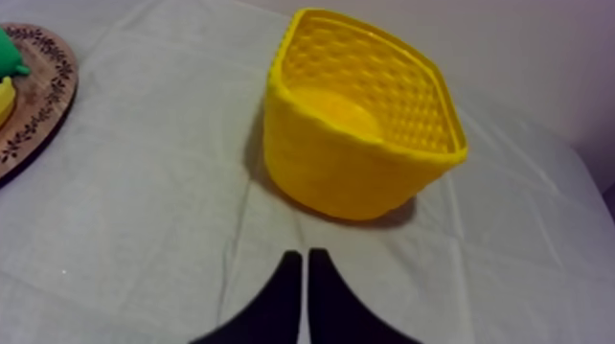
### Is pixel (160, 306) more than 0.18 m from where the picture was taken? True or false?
True.

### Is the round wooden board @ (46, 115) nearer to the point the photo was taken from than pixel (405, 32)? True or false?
True.

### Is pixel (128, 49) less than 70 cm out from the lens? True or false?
True.

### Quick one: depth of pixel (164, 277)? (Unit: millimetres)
248 mm.

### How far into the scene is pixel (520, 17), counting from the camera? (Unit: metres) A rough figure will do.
0.56 m.

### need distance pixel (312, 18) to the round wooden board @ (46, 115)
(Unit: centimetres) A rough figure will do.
29 cm.

